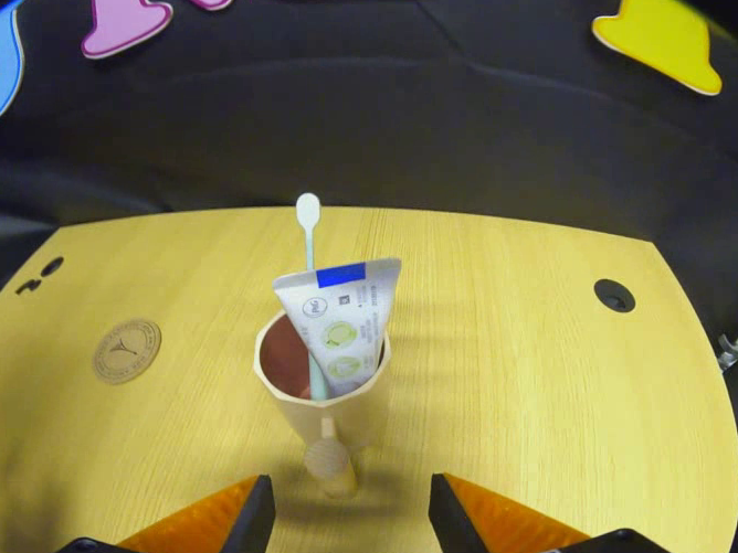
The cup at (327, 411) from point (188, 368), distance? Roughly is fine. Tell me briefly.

Roughly 0.20 meters.

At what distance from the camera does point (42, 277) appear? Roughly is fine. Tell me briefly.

Point (42, 277) sits about 0.44 meters away.

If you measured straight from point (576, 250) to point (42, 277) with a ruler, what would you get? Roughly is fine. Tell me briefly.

That's roughly 0.86 meters.

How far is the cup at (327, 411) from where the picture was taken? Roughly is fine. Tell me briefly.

Estimated at 0.16 meters.

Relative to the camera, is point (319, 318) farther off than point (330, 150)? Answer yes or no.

No.

